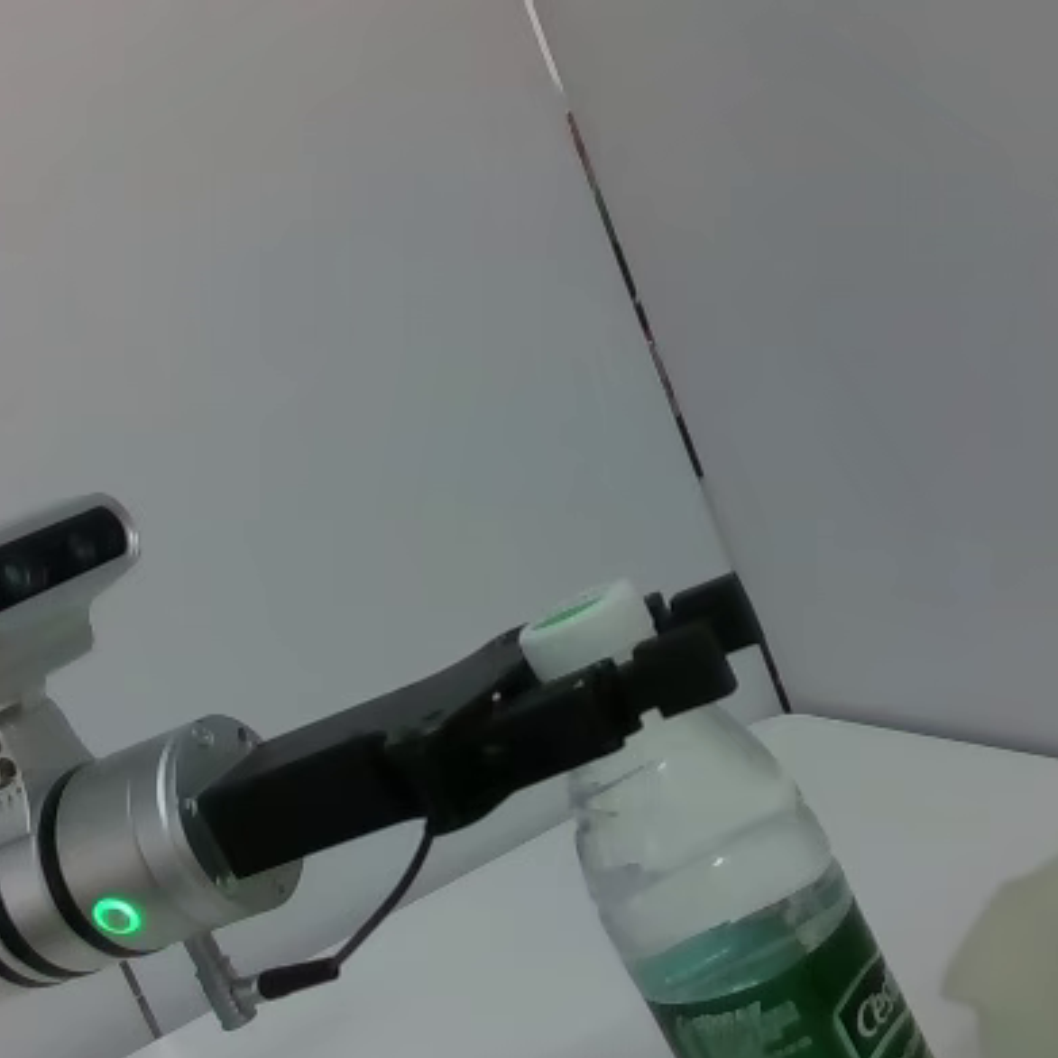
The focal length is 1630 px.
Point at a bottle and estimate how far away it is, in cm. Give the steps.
Location: (731, 918)
Opposite edges: (675, 1050), (879, 949)
Size in the image = √((879 - 675)² + (1050 - 949)²) = 228 px
True size ≈ 6.1 cm
Distance = focal length · true size / size in the image = 1630 · 6.1 / 228 = 43.6 cm
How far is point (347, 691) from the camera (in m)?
0.89
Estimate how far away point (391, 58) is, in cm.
86.4
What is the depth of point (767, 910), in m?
0.42
